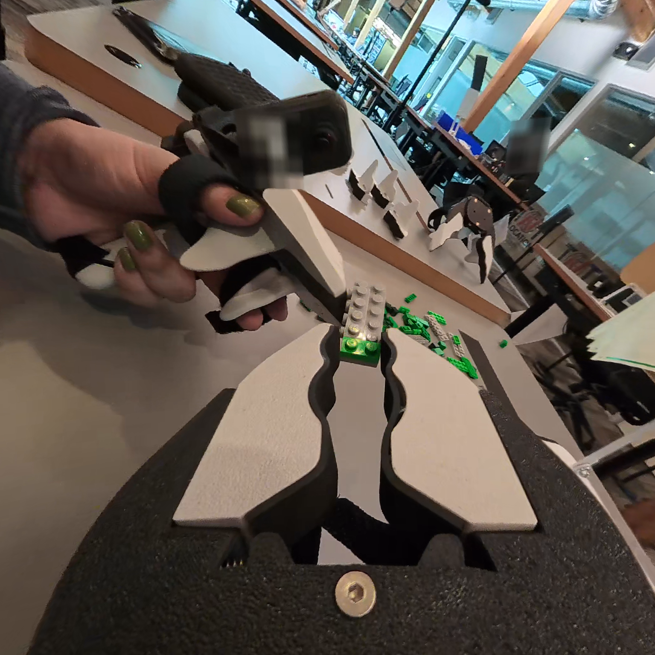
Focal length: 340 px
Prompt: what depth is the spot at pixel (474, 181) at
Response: around 338.0cm

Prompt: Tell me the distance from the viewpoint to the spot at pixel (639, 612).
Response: around 4.3cm

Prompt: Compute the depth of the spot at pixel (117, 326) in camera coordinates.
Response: around 22.2cm

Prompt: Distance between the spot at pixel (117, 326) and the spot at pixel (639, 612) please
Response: around 25.1cm

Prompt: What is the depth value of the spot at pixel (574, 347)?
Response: around 210.1cm

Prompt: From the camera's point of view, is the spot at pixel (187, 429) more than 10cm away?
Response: nope

